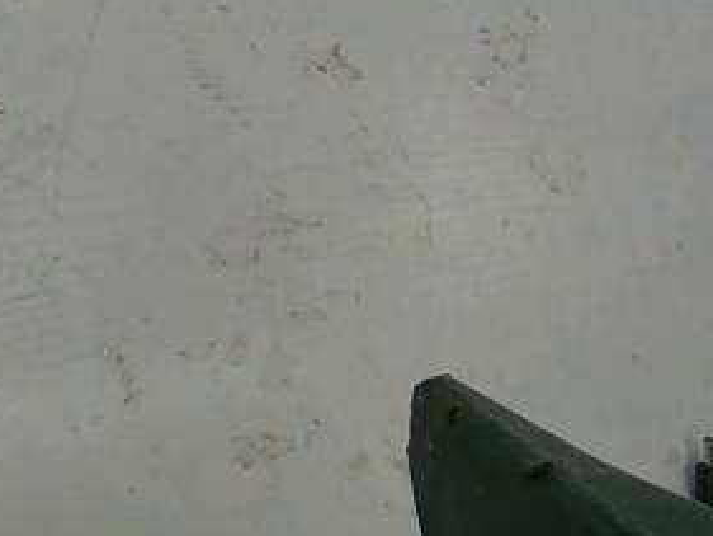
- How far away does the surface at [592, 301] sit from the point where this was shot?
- The surface at [592, 301] sits about 421 mm away.
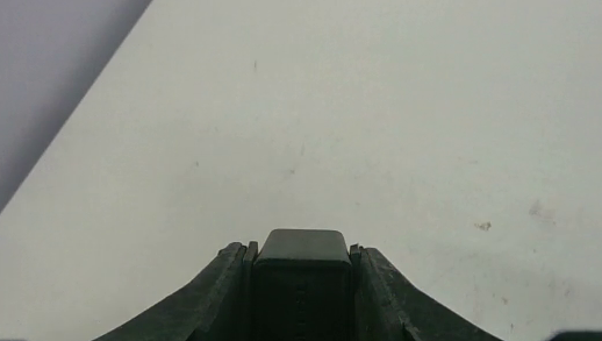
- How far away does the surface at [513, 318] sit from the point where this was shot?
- The surface at [513, 318] sits about 314 mm away.
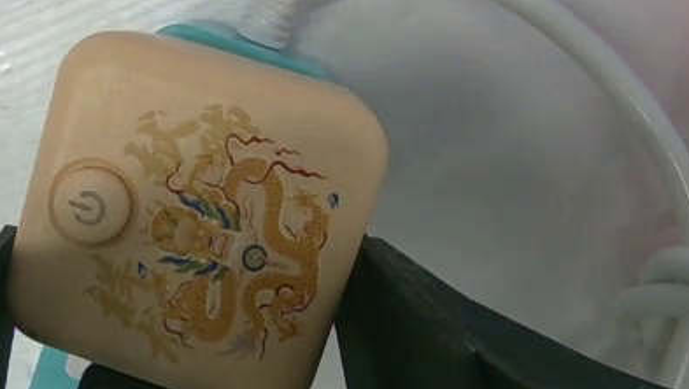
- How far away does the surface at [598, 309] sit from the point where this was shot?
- The surface at [598, 309] sits about 234 mm away.
